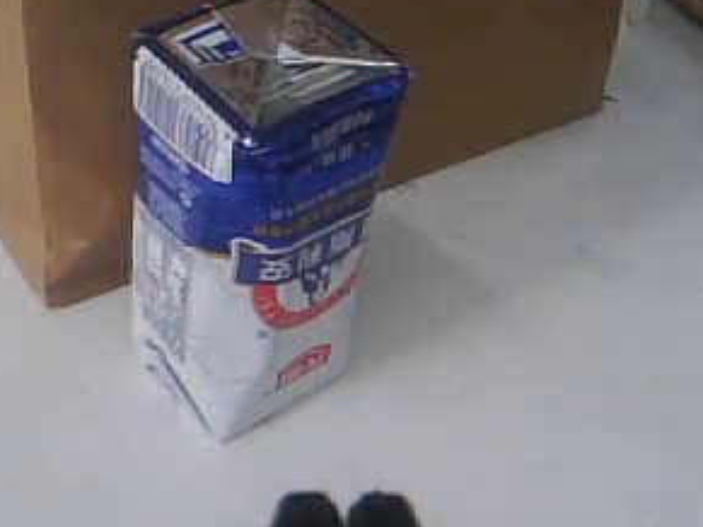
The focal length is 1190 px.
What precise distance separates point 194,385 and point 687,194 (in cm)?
18.9

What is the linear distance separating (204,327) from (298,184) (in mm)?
48

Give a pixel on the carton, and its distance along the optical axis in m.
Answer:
(259, 197), 0.242 m

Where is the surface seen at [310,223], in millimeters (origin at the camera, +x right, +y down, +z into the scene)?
(-9, -9, 258)

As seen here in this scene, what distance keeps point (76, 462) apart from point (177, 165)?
0.292ft

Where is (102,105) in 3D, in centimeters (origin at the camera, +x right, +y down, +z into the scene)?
(-6.0, -3.8, 28.4)

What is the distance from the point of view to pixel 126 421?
304 millimetres

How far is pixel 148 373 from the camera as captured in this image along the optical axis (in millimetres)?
316

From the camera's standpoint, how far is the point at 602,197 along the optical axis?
0.39 meters

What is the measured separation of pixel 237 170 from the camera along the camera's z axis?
23.7cm

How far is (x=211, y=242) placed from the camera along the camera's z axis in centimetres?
25.4

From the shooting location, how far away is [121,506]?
11.19 inches

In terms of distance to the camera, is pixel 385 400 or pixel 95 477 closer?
pixel 95 477

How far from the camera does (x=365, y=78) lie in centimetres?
24.8

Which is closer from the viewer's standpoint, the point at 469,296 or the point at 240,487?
the point at 240,487

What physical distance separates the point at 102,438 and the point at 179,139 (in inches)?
3.69

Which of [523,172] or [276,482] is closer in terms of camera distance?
[276,482]

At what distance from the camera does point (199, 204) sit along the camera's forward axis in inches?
9.75
